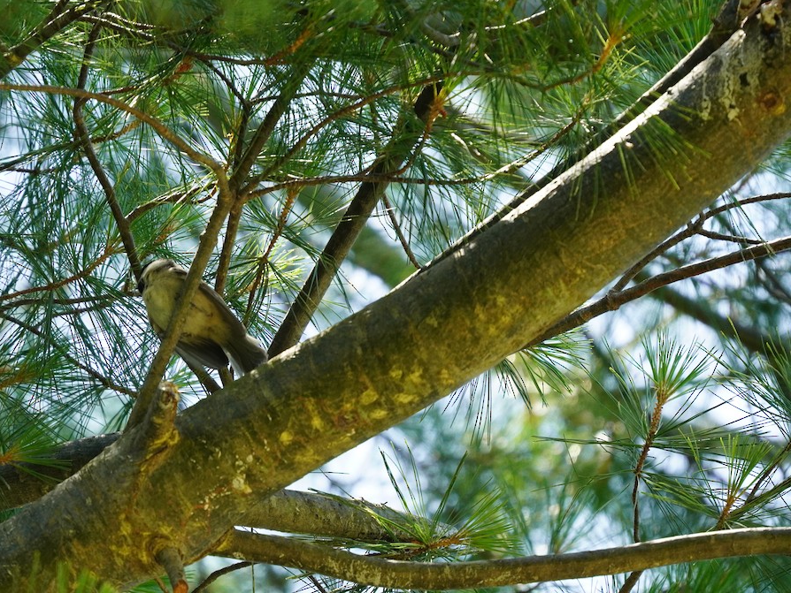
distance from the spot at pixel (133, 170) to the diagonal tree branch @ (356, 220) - 23.9cm
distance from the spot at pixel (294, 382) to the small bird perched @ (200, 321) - 30.3cm
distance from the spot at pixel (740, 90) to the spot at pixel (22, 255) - 52.1cm
